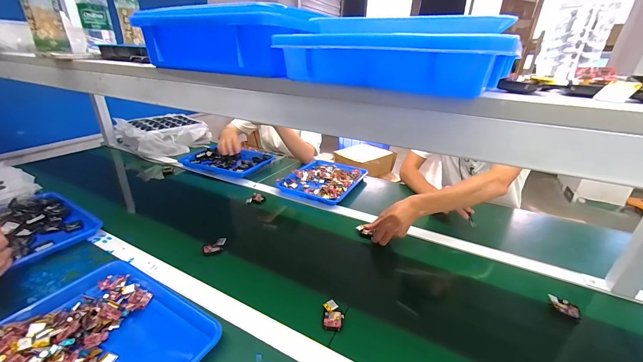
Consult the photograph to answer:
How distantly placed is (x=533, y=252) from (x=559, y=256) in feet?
0.493

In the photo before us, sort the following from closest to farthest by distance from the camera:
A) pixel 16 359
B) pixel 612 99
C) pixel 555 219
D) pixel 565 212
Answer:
pixel 612 99, pixel 16 359, pixel 555 219, pixel 565 212

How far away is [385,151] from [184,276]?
83.29 inches

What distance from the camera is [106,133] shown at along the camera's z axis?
121.6cm

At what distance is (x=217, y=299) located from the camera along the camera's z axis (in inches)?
25.35

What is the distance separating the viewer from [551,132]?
219 millimetres

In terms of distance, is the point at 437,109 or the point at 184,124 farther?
the point at 184,124

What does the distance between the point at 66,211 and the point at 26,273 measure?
8.91 inches

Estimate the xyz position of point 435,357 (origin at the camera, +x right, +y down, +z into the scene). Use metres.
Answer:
(0.221, 0.342, 0.525)

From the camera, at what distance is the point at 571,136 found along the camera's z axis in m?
0.215

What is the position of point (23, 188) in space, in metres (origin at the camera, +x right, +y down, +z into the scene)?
(-0.855, 0.021, 0.781)

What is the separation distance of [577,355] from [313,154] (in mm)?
970

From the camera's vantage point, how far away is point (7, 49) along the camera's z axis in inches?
23.70

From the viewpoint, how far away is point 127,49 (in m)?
0.485

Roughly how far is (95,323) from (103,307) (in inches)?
1.00

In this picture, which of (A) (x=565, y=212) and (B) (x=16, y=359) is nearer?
(B) (x=16, y=359)

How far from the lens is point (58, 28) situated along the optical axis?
60.5 centimetres

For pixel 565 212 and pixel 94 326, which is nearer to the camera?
pixel 94 326

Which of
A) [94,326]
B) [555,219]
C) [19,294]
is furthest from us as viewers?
[555,219]

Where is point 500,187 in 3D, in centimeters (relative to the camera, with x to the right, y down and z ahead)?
(46.6, 1.8, 70.6)

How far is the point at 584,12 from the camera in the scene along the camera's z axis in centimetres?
36.0

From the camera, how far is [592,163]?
214 mm

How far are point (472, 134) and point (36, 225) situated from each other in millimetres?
977
